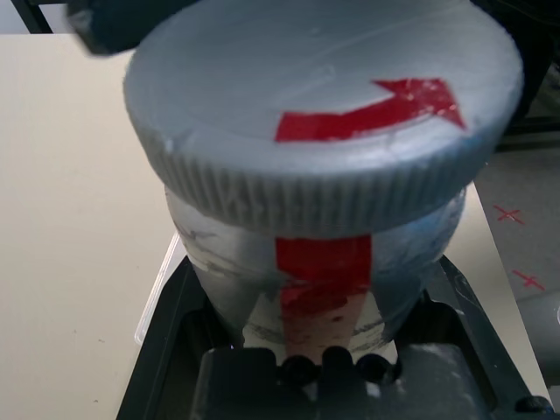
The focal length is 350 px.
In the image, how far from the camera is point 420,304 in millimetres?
84

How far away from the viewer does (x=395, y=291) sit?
0.07 metres

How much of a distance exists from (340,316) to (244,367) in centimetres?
2.1

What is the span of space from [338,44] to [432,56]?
15 mm

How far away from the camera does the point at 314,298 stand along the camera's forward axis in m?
0.06

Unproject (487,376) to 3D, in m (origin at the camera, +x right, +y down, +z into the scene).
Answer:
(0.039, 0.031, 0.065)

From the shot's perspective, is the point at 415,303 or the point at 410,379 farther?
the point at 415,303

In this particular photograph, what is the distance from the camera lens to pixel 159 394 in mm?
65

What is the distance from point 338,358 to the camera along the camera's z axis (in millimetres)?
62

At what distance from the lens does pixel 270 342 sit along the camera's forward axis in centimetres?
7.9

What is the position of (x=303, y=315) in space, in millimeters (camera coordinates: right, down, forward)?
(4, 20, 68)

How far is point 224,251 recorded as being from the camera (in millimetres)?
61

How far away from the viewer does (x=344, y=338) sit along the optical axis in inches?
2.99

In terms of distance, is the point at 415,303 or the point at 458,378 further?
the point at 415,303

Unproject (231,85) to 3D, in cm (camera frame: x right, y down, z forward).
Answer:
(-0.8, -1.9, 5.2)

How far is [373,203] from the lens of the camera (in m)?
0.05

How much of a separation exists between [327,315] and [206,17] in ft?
0.20

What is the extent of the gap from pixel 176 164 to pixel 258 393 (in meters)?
0.04

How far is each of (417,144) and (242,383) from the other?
0.05m

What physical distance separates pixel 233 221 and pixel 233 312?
0.102 feet

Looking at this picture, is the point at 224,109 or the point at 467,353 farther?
the point at 467,353
